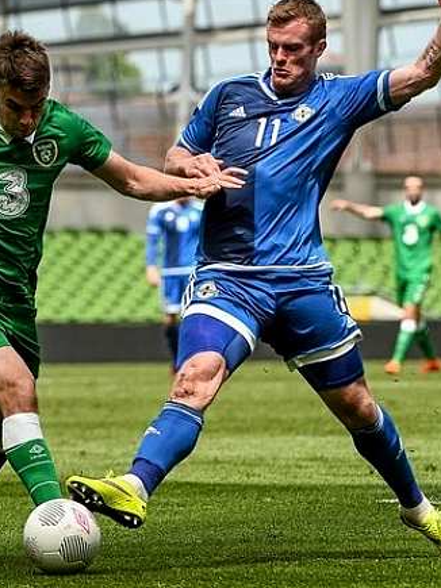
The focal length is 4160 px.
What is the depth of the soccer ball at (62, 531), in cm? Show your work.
Endpoints: (22, 536), (102, 536)
True span ≈ 26.8 cm
Apparent span = 102 - 22 = 80 px
Distance from the camera = focal length * true span / apparent span = 4160 * 26.8 / 80 = 1393.6 cm
